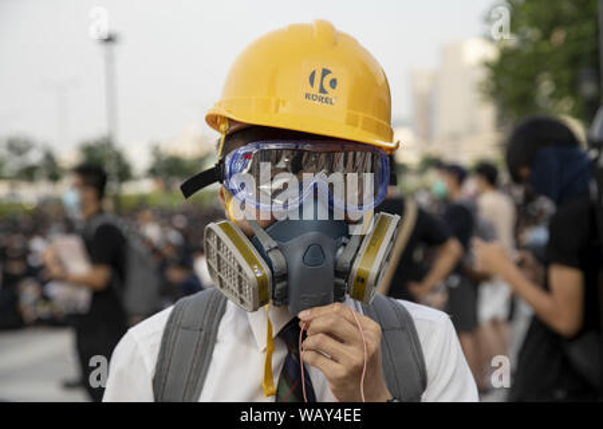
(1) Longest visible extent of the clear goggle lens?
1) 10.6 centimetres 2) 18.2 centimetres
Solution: 2
